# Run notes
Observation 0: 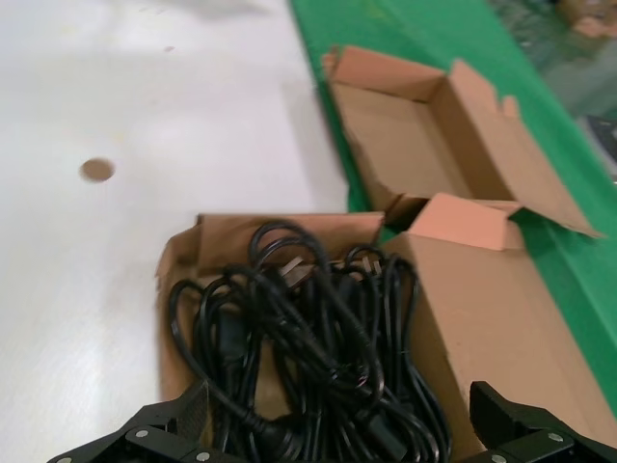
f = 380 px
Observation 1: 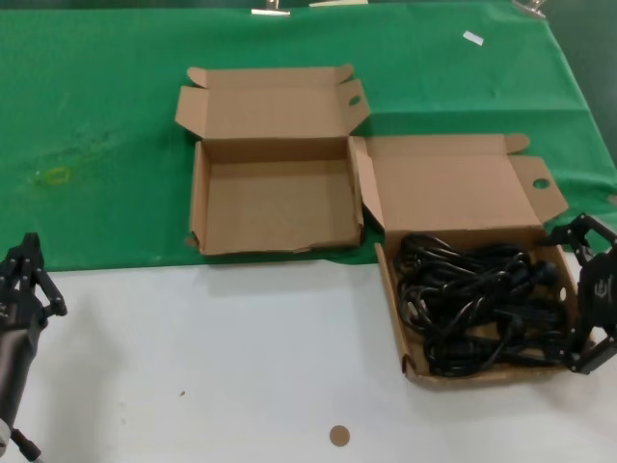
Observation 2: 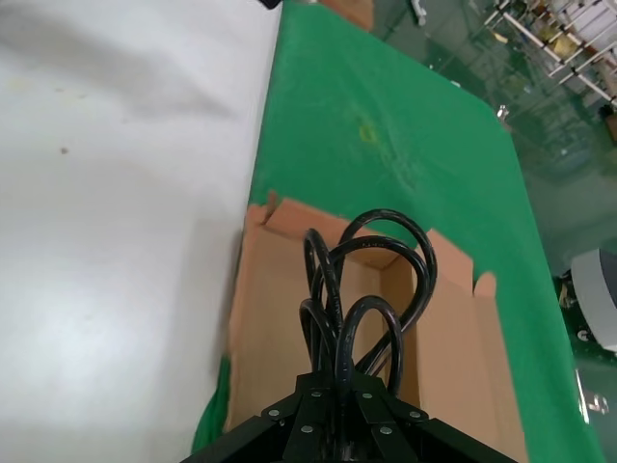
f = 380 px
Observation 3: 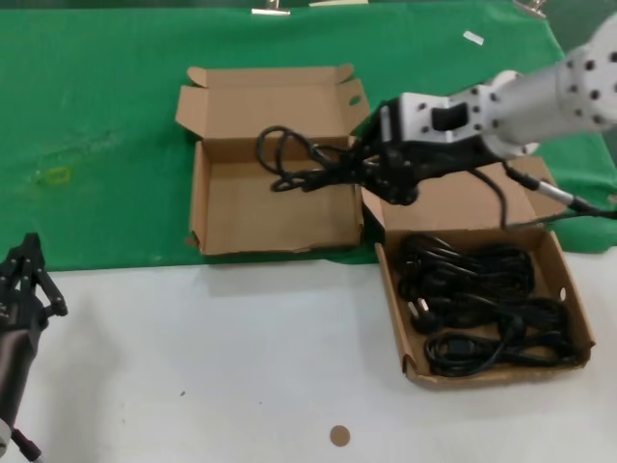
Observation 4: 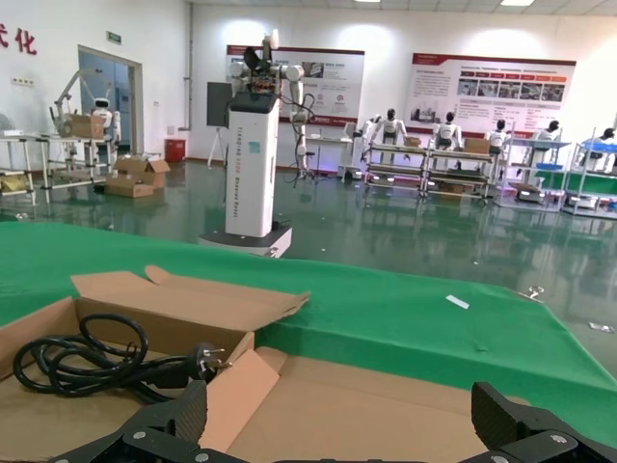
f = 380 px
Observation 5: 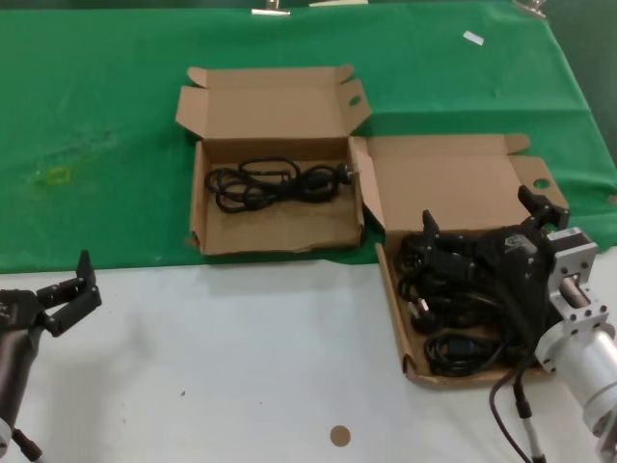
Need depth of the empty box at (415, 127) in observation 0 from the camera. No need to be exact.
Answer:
The empty box at (415, 127) in observation 0 sits 550 mm from the camera.
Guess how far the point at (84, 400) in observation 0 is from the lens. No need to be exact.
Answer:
The distance between the lens and the point at (84, 400) in observation 0 is 250 mm.
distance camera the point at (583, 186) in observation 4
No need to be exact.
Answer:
From where the picture was taken, the point at (583, 186) in observation 4 is about 5231 mm away.
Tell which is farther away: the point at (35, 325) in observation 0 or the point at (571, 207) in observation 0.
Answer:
Between the point at (35, 325) in observation 0 and the point at (571, 207) in observation 0, the more distant from the lens is the point at (571, 207) in observation 0.
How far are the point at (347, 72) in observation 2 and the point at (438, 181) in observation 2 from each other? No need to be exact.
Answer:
The point at (347, 72) in observation 2 and the point at (438, 181) in observation 2 are 250 mm apart.
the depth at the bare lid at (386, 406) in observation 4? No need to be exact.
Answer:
Seen from the camera, the bare lid at (386, 406) in observation 4 lies at a depth of 402 mm.
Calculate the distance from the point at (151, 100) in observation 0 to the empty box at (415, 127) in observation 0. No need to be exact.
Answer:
The straight-line distance between the point at (151, 100) in observation 0 and the empty box at (415, 127) in observation 0 is 355 mm.
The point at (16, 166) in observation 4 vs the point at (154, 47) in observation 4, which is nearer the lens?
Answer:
Between the point at (16, 166) in observation 4 and the point at (154, 47) in observation 4, the one more in the foreground is the point at (16, 166) in observation 4.
